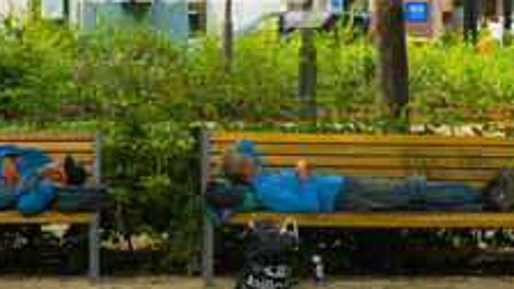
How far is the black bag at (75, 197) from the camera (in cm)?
739.5
